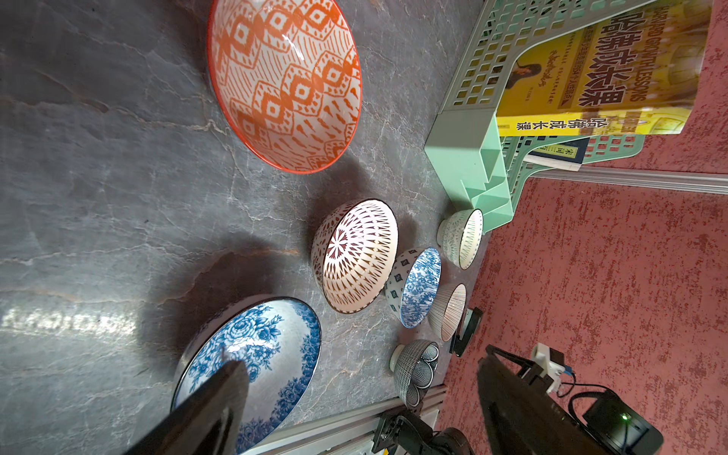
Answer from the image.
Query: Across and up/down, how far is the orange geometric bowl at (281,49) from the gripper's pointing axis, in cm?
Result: To center the orange geometric bowl at (281,49) on the tool axis, the gripper moves 6.2 centimetres to the left and 11.3 centimetres up.
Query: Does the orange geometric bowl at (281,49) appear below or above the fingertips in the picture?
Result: In the picture, the orange geometric bowl at (281,49) is above the fingertips.
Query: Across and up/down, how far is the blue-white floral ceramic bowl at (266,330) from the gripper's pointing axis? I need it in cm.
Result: Shift 8.9 centimetres to the left and 10.5 centimetres down.
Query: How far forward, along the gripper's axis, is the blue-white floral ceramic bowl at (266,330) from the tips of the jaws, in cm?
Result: 11.3 centimetres along the approach axis.
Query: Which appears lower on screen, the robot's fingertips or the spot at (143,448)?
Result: The spot at (143,448) is lower in the shot.
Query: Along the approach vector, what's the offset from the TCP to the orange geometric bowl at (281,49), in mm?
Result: Around 176 millimetres forward.
